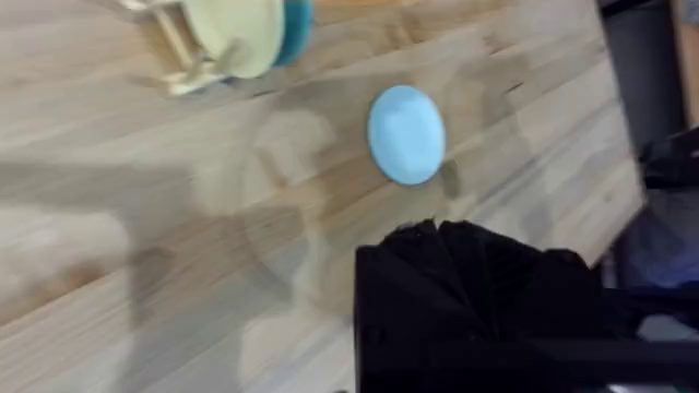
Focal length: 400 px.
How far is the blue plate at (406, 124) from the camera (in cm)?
46.6
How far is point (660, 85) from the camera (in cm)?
154.5
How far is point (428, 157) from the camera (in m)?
0.48
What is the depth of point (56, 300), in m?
0.27
